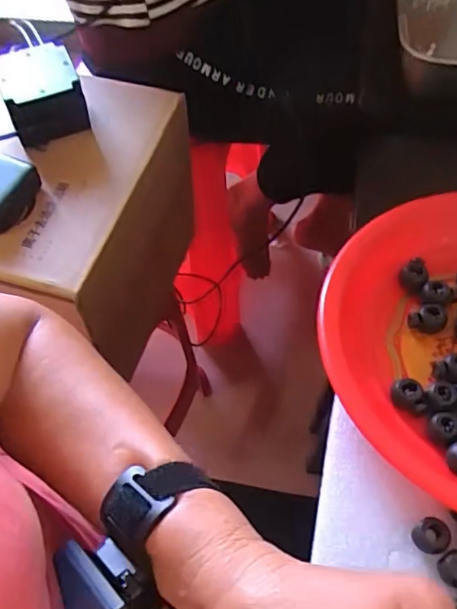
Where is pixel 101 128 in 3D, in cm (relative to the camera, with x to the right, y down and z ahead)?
(-12.9, -17.6, 58.0)

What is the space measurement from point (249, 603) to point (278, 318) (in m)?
1.003

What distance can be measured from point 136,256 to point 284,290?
535mm

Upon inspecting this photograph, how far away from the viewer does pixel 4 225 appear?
0.501 metres

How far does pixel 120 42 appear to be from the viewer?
74.1 cm

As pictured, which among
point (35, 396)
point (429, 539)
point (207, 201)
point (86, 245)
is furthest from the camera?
point (207, 201)

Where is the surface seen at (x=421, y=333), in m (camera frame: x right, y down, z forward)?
(0.117, 0.019, 0.345)

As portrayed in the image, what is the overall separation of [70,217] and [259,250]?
1.996ft

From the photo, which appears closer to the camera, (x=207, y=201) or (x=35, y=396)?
(x=35, y=396)

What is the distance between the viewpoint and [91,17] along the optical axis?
2.359 feet

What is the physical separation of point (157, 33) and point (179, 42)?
1.11 inches

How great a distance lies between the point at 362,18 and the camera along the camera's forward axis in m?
0.733

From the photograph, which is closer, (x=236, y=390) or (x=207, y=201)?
(x=207, y=201)

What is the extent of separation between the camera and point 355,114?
78.3 cm

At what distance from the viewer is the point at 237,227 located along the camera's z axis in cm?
106.3

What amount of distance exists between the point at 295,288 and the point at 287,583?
966mm

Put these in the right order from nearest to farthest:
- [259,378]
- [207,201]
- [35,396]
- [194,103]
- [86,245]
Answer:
[35,396] → [86,245] → [194,103] → [207,201] → [259,378]

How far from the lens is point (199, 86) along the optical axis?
76.4 centimetres

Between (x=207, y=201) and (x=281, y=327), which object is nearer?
(x=207, y=201)

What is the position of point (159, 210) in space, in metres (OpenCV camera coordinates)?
(-0.084, -0.112, 0.686)

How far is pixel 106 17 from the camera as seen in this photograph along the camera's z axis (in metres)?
0.713

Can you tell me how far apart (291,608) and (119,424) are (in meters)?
0.139

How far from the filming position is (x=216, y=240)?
1.000 metres
